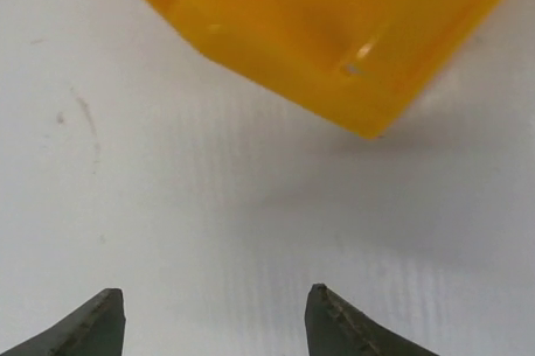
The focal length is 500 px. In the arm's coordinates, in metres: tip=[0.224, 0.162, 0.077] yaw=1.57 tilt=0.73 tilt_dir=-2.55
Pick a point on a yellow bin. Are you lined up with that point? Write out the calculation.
Yellow bin: at (340, 25)
Where the gripper would land if lowered vertically: (282, 232)
Offset right in the image ~ 0.020 m
Offset up in the image ~ 0.077 m
Image right, in the arm's axes = (cos(yaw), sin(yaw)) = (cos(1.57), sin(1.57)) = (0.001, 1.000)
Image up, in the arm's axes = (-sin(yaw), cos(yaw)) = (-1.000, 0.001)
Move = offset right * image right + offset up * image up = 0.020 * (0.001, 1.000) + 0.077 * (-1.000, 0.001) = (-0.077, 0.020) m
Target = tip + move = (0.224, 0.162) + (-0.077, 0.020) = (0.147, 0.182) m
Length of the move = sqrt((-0.077)**2 + 0.020**2) = 0.080 m
Lined up (within 0.02 m)? 0.080 >= 0.02, so no
